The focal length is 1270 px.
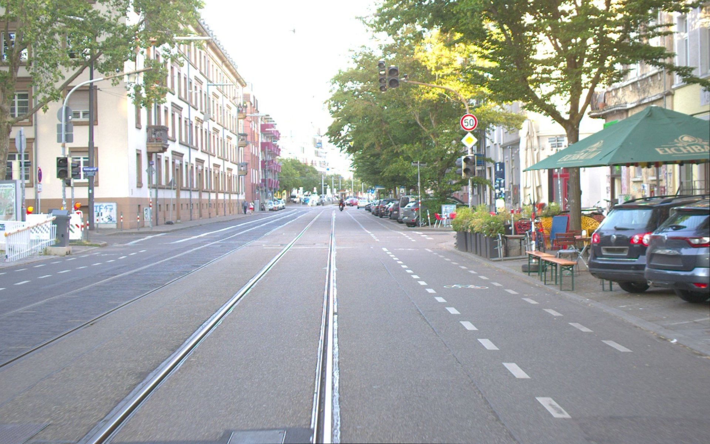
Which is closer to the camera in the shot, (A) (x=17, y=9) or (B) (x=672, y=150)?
(B) (x=672, y=150)

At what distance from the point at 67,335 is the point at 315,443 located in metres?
7.50

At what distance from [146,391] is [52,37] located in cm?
4828

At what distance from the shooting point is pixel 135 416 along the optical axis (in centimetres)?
919

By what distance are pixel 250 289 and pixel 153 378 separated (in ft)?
35.7

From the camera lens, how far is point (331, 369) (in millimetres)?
11727

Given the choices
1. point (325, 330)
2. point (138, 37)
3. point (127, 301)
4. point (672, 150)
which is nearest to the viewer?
point (325, 330)

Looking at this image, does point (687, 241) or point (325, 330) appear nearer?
point (325, 330)

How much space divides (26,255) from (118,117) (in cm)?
3086

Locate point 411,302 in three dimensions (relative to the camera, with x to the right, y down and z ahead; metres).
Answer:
(0.88, 1.27, 18.98)

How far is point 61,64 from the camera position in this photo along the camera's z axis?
217 ft

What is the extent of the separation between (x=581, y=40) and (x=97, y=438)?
2150 centimetres

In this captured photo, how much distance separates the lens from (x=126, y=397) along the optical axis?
9.93 metres

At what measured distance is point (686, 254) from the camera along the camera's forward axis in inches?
650

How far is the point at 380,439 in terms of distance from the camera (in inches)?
323

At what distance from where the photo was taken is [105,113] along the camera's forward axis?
6616cm

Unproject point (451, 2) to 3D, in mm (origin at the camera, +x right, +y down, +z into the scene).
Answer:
(2499, -5387, 32040)

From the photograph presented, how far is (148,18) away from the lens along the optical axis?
229 ft

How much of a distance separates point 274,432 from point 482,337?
6.15 meters

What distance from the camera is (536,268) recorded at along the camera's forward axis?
87.8ft

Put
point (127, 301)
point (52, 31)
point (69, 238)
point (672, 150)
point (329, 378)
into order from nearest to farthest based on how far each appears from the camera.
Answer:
point (329, 378), point (127, 301), point (672, 150), point (69, 238), point (52, 31)

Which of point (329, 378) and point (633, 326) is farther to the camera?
point (633, 326)

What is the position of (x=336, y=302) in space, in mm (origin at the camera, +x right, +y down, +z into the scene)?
(-246, 1273, 19226)
